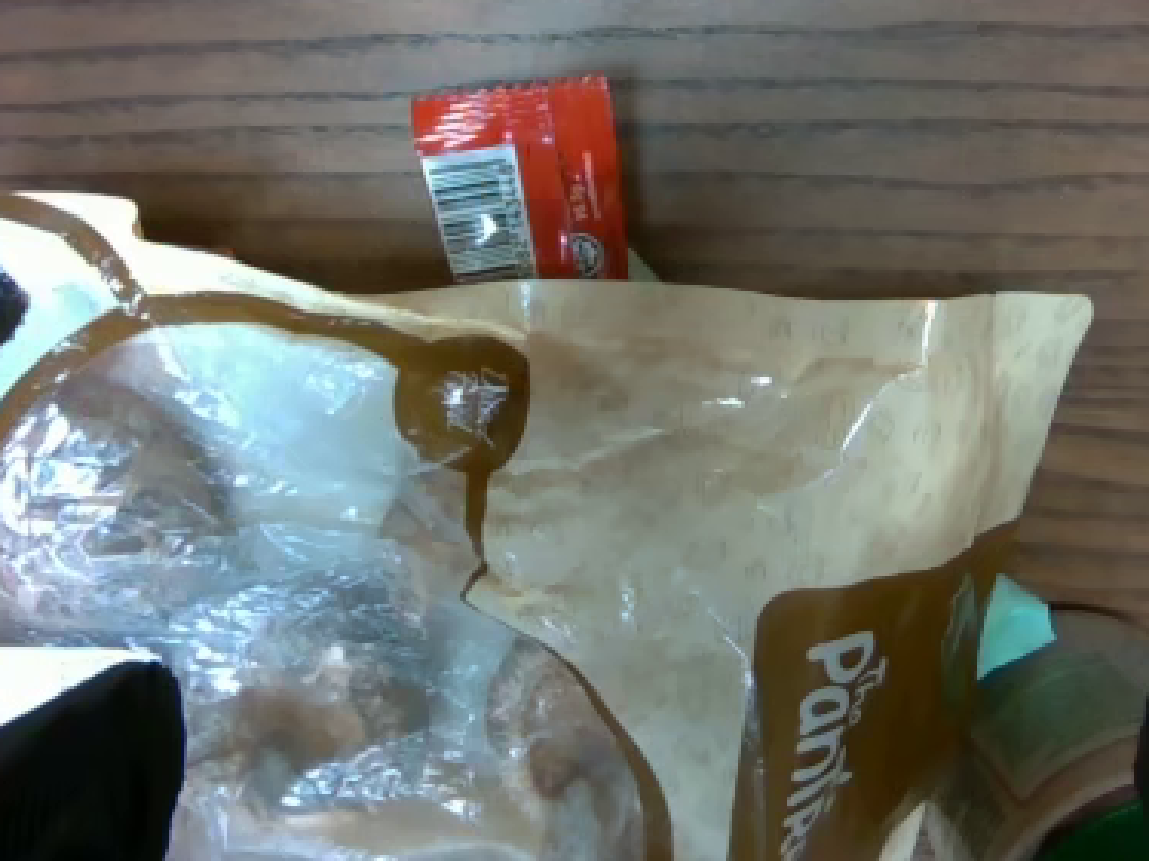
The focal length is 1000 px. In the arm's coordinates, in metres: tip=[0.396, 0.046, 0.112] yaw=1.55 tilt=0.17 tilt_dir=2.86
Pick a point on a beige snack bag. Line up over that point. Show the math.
Beige snack bag: pixel (543, 543)
Spot straight below the gripper: (653, 498)
Gap right in the image: about -0.017 m
Gap up in the image: about -0.010 m
Image right, in the arm's axes = (cos(yaw), sin(yaw)) = (cos(1.55), sin(1.55)) = (0.021, 1.000)
Image up, in the arm's axes = (-sin(yaw), cos(yaw)) = (-1.000, 0.021)
Move = gap right * image right + gap up * image up = -0.017 * (0.021, 1.000) + (-0.010) * (-1.000, 0.021) = (0.010, -0.017) m
Goal = tip + move = (0.396, 0.046) + (0.010, -0.017) = (0.406, 0.029) m
Distance to move = sqrt(0.010^2 + (-0.017)^2) = 0.01972 m
Lined up before moving (within 0.02 m)? 0.01972 < 0.02, so yes
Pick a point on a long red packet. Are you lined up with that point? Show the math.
Long red packet: pixel (516, 142)
Spot straight below the gripper: (653, 498)
Gap right in the image: about -0.022 m
Gap up in the image: about 0.050 m
Image right, in the arm's axes = (cos(yaw), sin(yaw)) = (cos(1.55), sin(1.55)) = (0.021, 1.000)
Image up, in the arm's axes = (-sin(yaw), cos(yaw)) = (-1.000, 0.021)
Move = gap right * image right + gap up * image up = -0.022 * (0.021, 1.000) + 0.050 * (-1.000, 0.021) = (-0.050, -0.021) m
Goal = tip + move = (0.396, 0.046) + (-0.050, -0.021) = (0.346, 0.025) m
Distance to move = sqrt((-0.050)^2 + (-0.021)^2) = 0.054 m
Lined up (within 0.02 m)? 0.054 >= 0.02, so no
